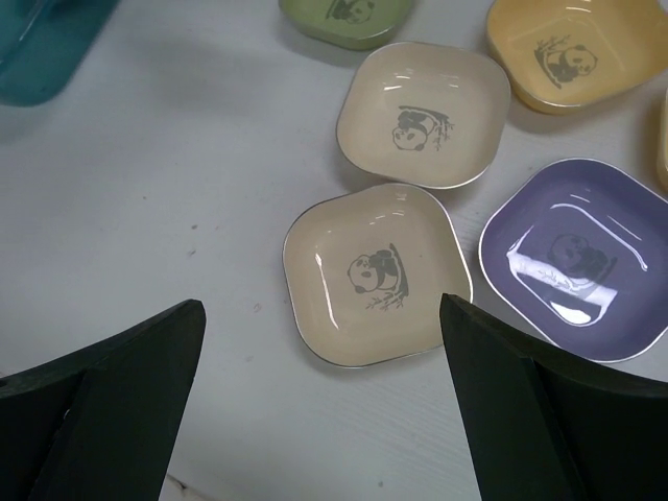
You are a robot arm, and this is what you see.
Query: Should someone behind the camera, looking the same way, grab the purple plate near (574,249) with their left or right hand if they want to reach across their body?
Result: left
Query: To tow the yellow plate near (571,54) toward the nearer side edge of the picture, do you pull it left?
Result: no
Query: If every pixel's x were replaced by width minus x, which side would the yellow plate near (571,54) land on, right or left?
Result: left
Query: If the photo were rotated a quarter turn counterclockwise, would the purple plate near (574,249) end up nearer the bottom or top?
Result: top
